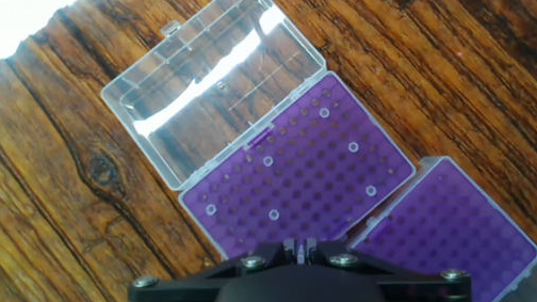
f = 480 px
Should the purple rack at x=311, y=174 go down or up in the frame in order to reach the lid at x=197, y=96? Up
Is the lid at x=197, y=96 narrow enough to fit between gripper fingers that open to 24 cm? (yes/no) Yes
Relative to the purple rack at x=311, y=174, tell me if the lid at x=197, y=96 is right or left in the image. Left
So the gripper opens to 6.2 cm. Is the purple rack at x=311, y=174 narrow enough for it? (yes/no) No
